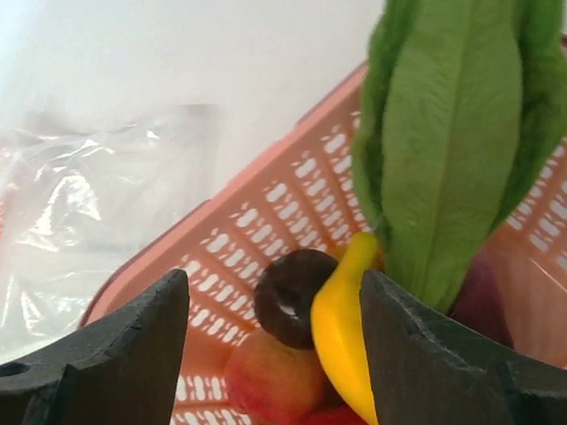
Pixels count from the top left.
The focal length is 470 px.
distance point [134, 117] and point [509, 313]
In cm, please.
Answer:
42.5 centimetres
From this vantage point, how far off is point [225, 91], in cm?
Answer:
50.6 centimetres
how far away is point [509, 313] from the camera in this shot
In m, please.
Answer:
0.331 metres
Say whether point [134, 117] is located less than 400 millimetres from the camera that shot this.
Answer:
No
